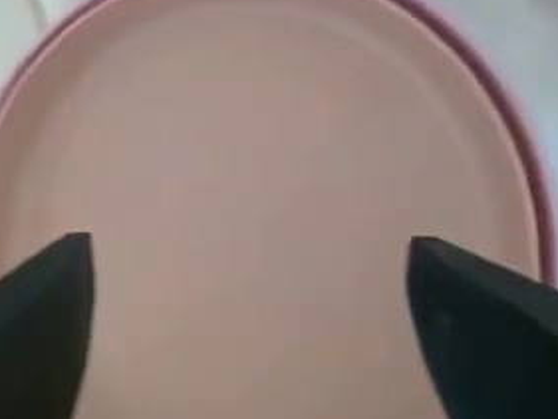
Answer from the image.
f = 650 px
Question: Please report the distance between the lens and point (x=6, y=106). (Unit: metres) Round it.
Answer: Its depth is about 0.22 m.

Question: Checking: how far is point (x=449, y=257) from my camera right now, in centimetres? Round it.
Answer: Looks like 10 cm.

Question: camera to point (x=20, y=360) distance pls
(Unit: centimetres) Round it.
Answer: Around 7 cm.

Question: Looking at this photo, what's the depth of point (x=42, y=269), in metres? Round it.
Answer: I'd estimate 0.09 m.

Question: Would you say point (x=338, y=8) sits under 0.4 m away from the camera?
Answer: Yes

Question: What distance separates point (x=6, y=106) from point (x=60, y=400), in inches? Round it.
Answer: Around 6 in, point to point.

